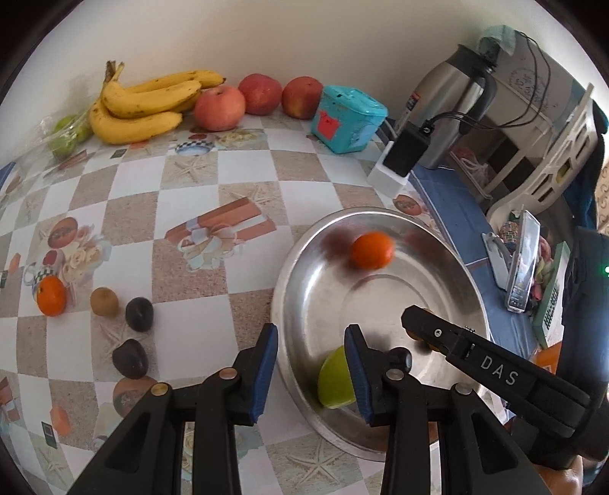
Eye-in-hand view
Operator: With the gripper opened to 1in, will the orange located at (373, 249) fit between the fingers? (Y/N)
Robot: N
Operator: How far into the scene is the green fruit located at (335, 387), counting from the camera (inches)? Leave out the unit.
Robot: 5.6
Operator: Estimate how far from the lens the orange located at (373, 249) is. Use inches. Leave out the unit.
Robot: 8.2
